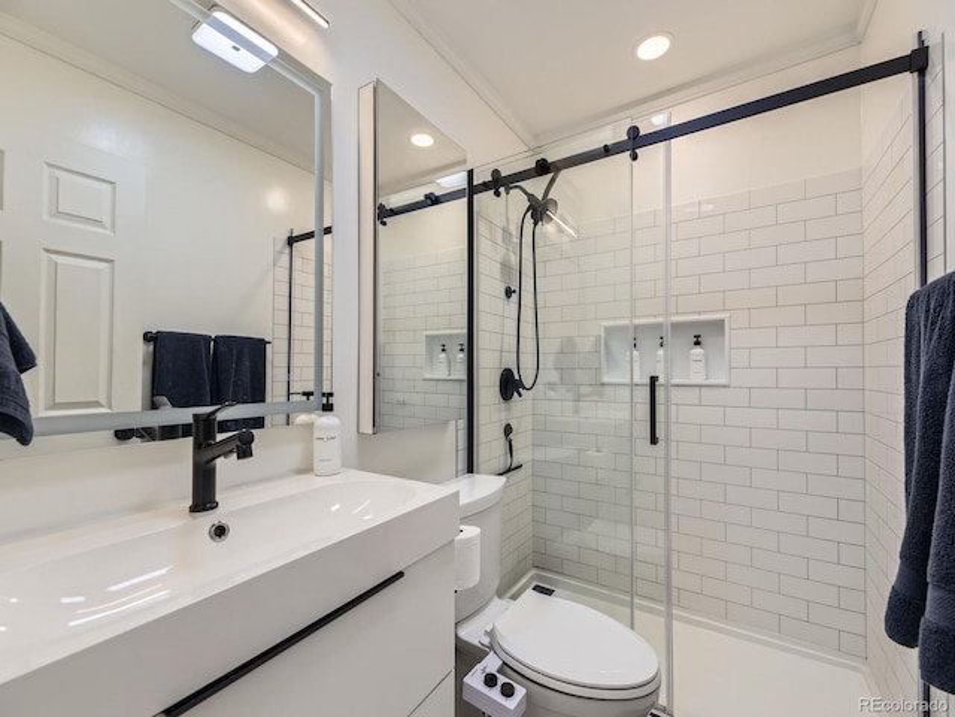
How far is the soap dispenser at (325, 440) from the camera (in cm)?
117.4
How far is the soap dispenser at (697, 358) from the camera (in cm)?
213.1
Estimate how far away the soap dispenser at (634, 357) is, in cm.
206.1
